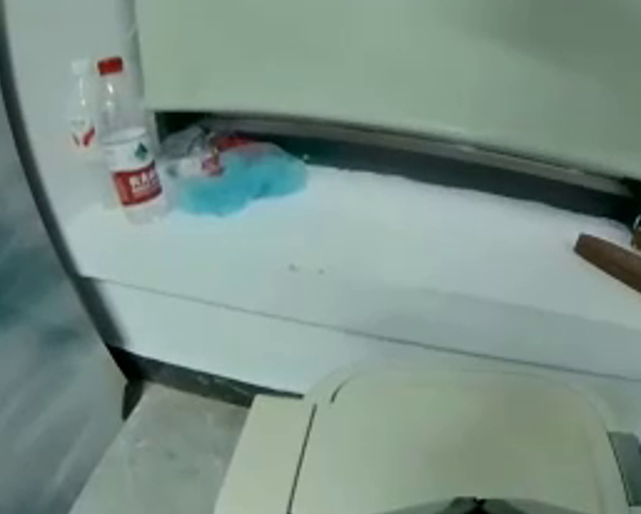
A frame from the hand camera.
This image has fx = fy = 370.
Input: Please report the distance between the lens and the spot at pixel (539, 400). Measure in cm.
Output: 24.8 cm
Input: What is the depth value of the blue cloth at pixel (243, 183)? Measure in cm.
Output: 60.6 cm
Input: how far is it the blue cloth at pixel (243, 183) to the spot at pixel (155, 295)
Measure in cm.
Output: 21.6 cm
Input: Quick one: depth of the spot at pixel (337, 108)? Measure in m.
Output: 0.550 m
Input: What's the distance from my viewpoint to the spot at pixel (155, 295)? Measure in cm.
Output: 61.3 cm
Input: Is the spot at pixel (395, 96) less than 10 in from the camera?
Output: No
